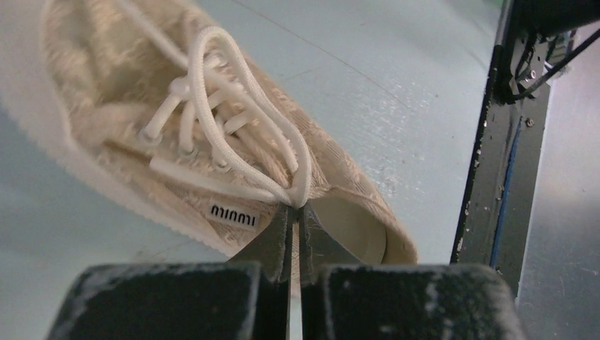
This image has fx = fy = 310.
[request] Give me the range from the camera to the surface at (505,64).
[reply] 0.342 m
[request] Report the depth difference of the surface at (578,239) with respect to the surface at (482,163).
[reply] 0.109 m
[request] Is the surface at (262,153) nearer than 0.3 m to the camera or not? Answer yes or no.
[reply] Yes
